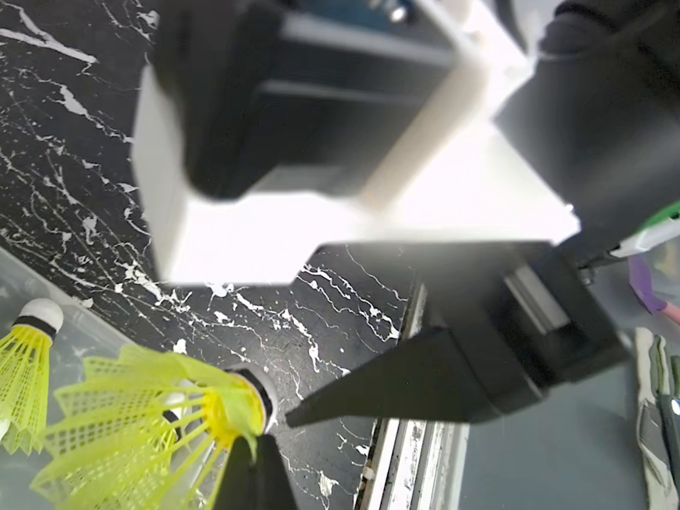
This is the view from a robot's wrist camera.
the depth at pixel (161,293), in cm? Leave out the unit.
29.0
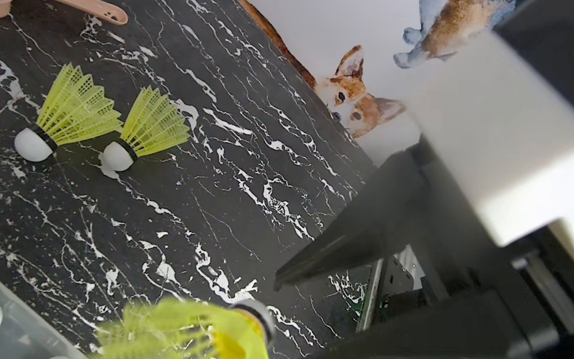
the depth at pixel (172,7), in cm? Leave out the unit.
46.4
